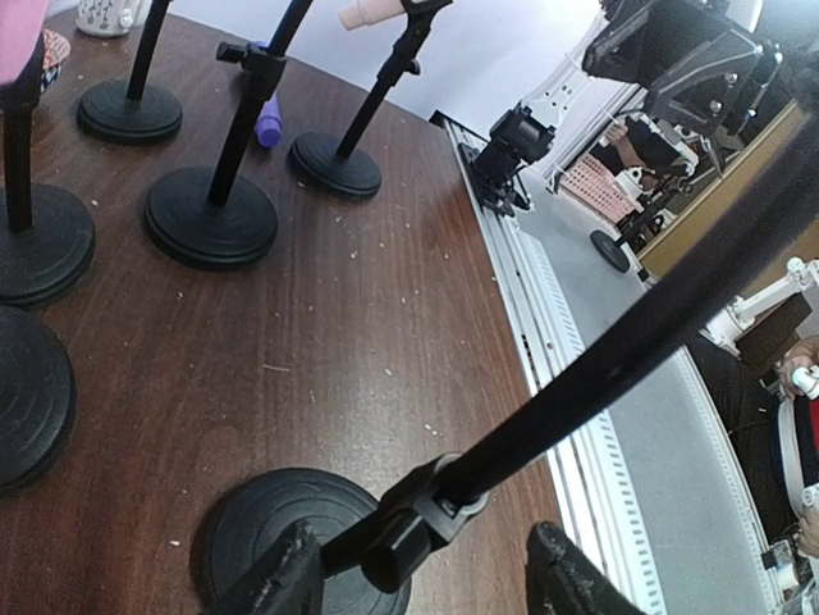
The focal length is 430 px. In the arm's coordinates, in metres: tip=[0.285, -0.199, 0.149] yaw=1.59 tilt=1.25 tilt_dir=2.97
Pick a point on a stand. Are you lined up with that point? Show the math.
Stand: pixel (118, 112)
Where the gripper would land if lowered straight down: (425, 544)
Error right in the picture ≈ -0.257 m
Error up in the picture ≈ 0.315 m
Picture right, in the arm's axes = (cos(yaw), sin(yaw)) = (cos(1.59), sin(1.59)) = (-0.019, 1.000)
Picture up, in the arm's axes = (-sin(yaw), cos(yaw)) = (-1.000, -0.019)
Move = error right × picture right + error up × picture up = -0.257 × (-0.019, 1.000) + 0.315 × (-1.000, -0.019) = (-0.310, -0.263) m
Target = tip + move = (0.285, -0.199) + (-0.310, -0.263) = (-0.025, -0.462) m
Distance to move = √((-0.310)² + (-0.263)²) = 0.407 m
Lined up (within 0.02 m)? 0.407 ≥ 0.02, so no
